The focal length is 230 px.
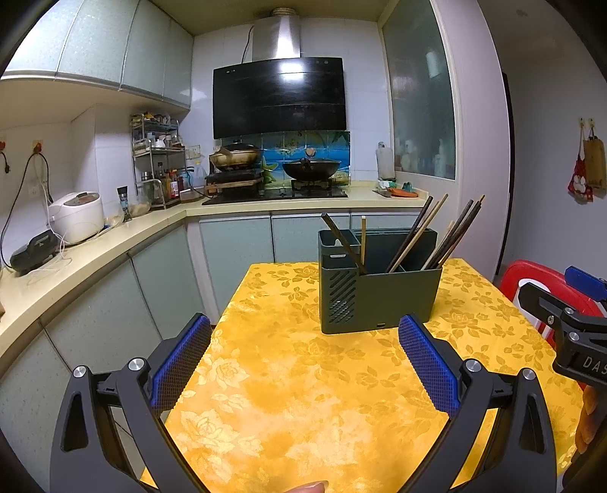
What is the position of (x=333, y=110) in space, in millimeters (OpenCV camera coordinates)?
(185, -862, 1234)

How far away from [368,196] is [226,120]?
0.990 metres

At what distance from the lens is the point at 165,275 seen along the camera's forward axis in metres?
0.873

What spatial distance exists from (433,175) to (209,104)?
1495mm

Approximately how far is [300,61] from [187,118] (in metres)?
0.886

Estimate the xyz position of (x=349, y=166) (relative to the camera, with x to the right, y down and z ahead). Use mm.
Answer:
(314, -576, 1484)

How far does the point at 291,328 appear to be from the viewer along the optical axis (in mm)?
404

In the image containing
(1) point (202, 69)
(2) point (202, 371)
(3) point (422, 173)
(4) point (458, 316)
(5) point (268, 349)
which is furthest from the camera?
(1) point (202, 69)

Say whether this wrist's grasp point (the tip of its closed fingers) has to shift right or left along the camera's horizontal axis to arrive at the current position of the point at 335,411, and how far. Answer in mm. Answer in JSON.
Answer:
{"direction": "right", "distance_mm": 41}

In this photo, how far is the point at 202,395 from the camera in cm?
25.8

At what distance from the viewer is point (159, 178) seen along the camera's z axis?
1.081 meters

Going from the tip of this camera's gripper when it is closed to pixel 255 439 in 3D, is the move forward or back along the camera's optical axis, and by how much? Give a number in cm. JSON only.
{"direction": "forward", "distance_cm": 7.2}

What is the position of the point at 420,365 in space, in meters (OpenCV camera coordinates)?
(0.051, 0.049, 0.084)

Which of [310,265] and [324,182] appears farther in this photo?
[324,182]

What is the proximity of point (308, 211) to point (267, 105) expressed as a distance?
0.777 metres

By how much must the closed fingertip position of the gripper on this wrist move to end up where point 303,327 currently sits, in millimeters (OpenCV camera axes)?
(1, 100, 277)

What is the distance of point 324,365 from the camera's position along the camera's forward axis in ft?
1.043

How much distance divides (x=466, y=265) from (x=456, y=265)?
0.039 meters

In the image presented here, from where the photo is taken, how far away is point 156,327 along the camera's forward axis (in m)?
0.768

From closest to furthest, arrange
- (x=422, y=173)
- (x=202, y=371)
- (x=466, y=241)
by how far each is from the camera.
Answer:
(x=202, y=371) → (x=466, y=241) → (x=422, y=173)

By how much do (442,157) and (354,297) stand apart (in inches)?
33.72

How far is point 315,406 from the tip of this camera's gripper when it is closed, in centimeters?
20.2

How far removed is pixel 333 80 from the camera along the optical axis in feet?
3.780

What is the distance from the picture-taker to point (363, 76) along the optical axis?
48.67 inches

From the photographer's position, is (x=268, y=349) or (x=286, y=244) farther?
(x=286, y=244)

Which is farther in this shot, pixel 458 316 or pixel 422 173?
pixel 422 173

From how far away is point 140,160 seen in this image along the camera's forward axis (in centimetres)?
105.8
